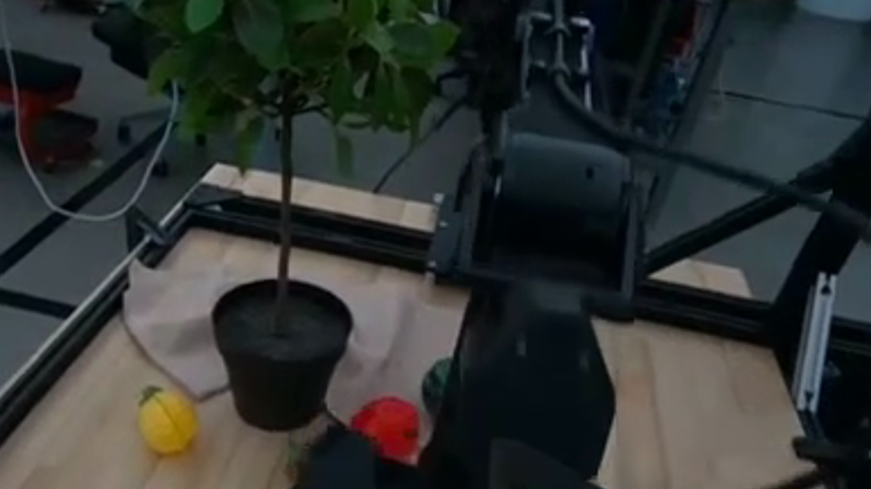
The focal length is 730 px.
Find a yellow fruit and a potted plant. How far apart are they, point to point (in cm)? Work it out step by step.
Yellow fruit: pixel (165, 411), depth ≈ 61.0 cm
Potted plant: pixel (296, 23), depth ≈ 41.4 cm
Gap in the image plane ≈ 26.8 cm
Depth gap = 61.0 - 41.4 = 19.6 cm
Total distance = sqrt(gap in the image plane^2 + depth gap^2) = sqrt(26.8^2 + 19.6^2) = 33.2 cm
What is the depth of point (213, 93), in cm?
46.3
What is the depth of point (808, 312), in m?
0.806
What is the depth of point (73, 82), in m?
2.671
